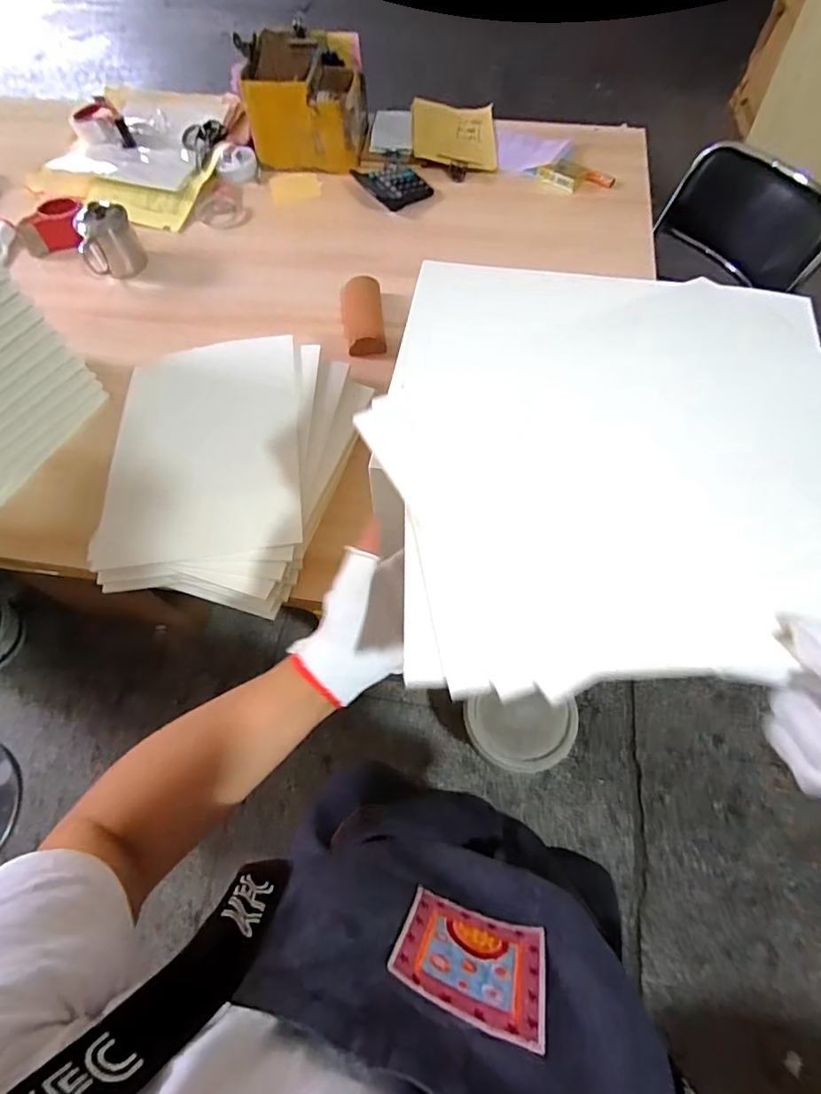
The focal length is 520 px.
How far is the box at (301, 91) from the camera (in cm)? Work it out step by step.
Opposite edges: (301, 27), (301, 171)
Actual size ≈ 31.4 cm
Apparent size = 171 - 27 = 144 px
Depth = focal length * actual size / apparent size = 520 * 31.4 / 144 = 113.4 cm
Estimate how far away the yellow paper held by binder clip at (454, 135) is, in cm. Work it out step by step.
Opposite edges: (411, 135), (496, 135)
Actual size ≈ 19.1 cm
Apparent size = 496 - 411 = 85 px
Depth = focal length * actual size / apparent size = 520 * 19.1 / 85 = 116.8 cm
